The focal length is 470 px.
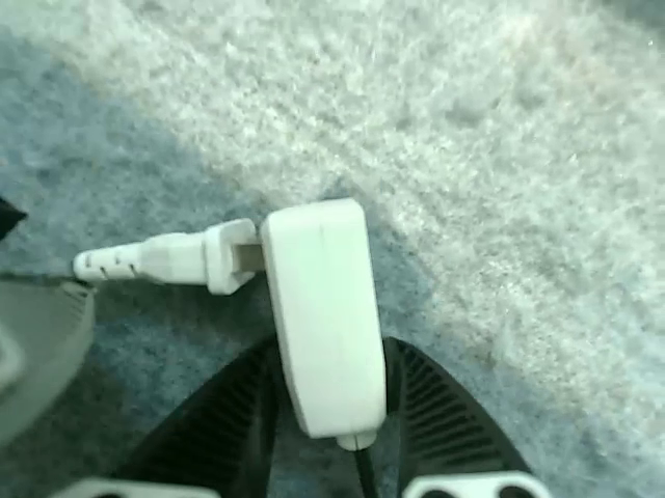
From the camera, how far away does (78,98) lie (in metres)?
0.11

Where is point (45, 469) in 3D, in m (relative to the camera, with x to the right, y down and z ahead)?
(-0.079, 0.058, 0.122)

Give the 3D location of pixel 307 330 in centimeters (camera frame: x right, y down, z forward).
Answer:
(-0.8, 1.7, 10.0)

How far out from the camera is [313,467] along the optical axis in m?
0.12

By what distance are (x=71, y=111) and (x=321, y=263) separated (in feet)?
0.24

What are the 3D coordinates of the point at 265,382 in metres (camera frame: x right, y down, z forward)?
(-0.017, 0.028, 0.100)

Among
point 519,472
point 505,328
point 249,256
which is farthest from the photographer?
point 505,328

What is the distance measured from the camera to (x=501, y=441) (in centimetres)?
8.5

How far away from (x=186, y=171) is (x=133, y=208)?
0.052ft

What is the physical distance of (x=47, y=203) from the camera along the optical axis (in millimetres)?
115

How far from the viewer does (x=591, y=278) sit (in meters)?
0.12

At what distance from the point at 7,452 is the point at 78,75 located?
99mm

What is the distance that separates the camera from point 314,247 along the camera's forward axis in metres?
0.10

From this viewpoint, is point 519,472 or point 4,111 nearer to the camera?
point 519,472

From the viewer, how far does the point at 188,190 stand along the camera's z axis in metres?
0.12

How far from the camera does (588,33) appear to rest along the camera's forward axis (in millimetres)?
110

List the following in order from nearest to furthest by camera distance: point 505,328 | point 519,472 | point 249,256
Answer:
point 519,472, point 249,256, point 505,328

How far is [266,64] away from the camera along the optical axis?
4.39 inches

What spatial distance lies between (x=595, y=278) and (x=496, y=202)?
3.2 cm

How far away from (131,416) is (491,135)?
0.376ft

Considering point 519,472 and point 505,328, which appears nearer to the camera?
point 519,472

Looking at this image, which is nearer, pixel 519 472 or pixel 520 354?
pixel 519 472

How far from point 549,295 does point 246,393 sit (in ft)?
0.25
